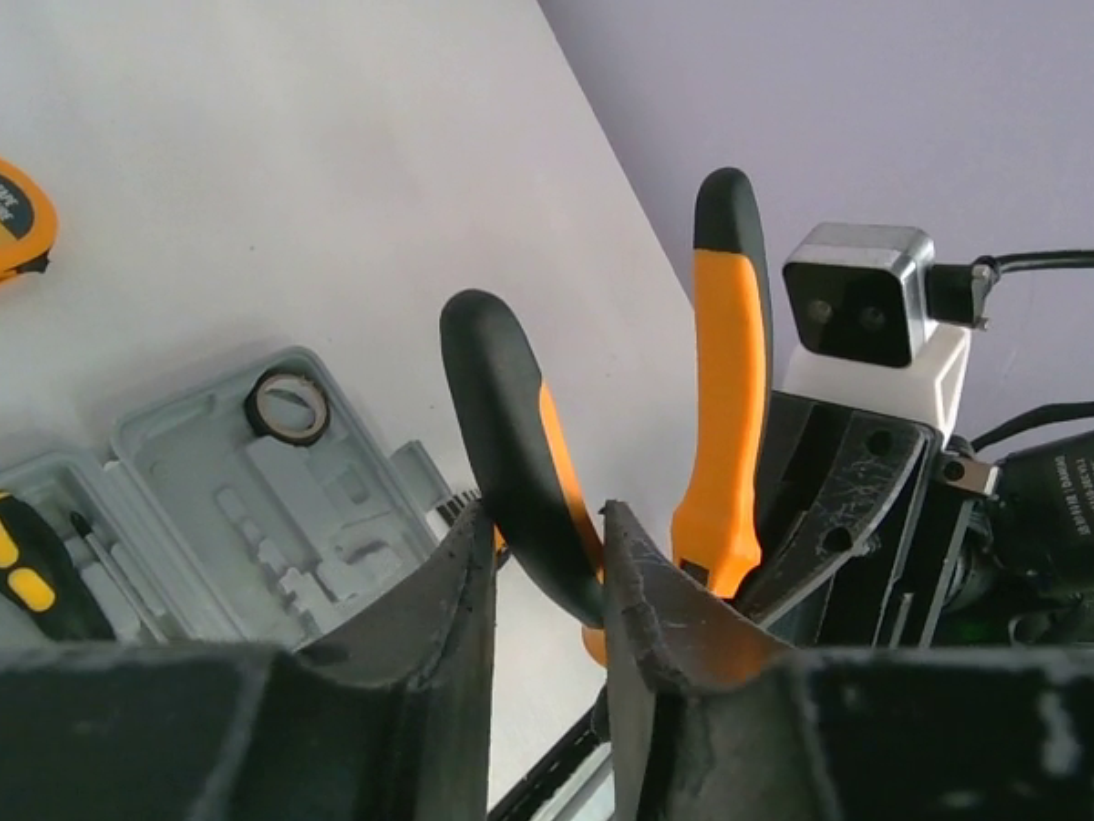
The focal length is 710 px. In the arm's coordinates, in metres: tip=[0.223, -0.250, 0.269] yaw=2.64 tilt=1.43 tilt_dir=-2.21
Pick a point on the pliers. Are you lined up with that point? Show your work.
Pliers: pixel (505, 407)
Where the gripper would land if lowered vertically: (167, 679)
Error right in the picture ≈ -0.028 m (as if seen from straight overhead; perspective puts the point's pixel right of the landing spot)
Error up in the picture ≈ 0.006 m
Picture right, in the arm's axes = (cos(yaw), sin(yaw)) = (cos(2.64), sin(2.64)) = (-0.877, 0.481)
Picture up, in the arm's axes = (-sin(yaw), cos(yaw)) = (-0.481, -0.877)
Move = error right × picture right + error up × picture up = -0.028 × (-0.877, 0.481) + 0.006 × (-0.481, -0.877) = (0.022, -0.019) m
Target = tip + move = (0.223, -0.250) + (0.022, -0.019) = (0.245, -0.269) m
Distance to move = √(0.022² + (-0.019)²) = 0.029 m
Lined up (within 0.02 m)? 0.029 ≥ 0.02, so no
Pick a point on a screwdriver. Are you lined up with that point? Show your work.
Screwdriver: pixel (19, 550)
Where the gripper would land if lowered vertically: (167, 679)
Error right in the picture ≈ -0.072 m
Error up in the picture ≈ 0.037 m
Picture right, in the arm's axes = (cos(yaw), sin(yaw)) = (cos(2.64), sin(2.64)) = (-0.877, 0.481)
Picture up, in the arm's axes = (-sin(yaw), cos(yaw)) = (-0.481, -0.877)
Move = error right × picture right + error up × picture up = -0.072 × (-0.877, 0.481) + 0.037 × (-0.481, -0.877) = (0.045, -0.067) m
Target = tip + move = (0.223, -0.250) + (0.045, -0.067) = (0.268, -0.317) m
Distance to move = √(0.045² + (-0.067)²) = 0.081 m
Lined up (within 0.02 m)? 0.081 ≥ 0.02, so no
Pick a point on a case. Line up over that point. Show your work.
Case: pixel (247, 535)
Where the gripper would land if lowered vertically: (167, 679)
Error right in the picture ≈ 0.018 m
Error up in the picture ≈ 0.071 m
Picture right, in the arm's axes = (cos(yaw), sin(yaw)) = (cos(2.64), sin(2.64)) = (-0.877, 0.481)
Picture up, in the arm's axes = (-sin(yaw), cos(yaw)) = (-0.481, -0.877)
Move = error right × picture right + error up × picture up = 0.018 × (-0.877, 0.481) + 0.071 × (-0.481, -0.877) = (-0.050, -0.054) m
Target = tip + move = (0.223, -0.250) + (-0.050, -0.054) = (0.173, -0.304) m
Distance to move = √((-0.050)² + (-0.054)²) = 0.074 m
Lined up before moving (within 0.02 m)? 0.074 ≥ 0.02, so no
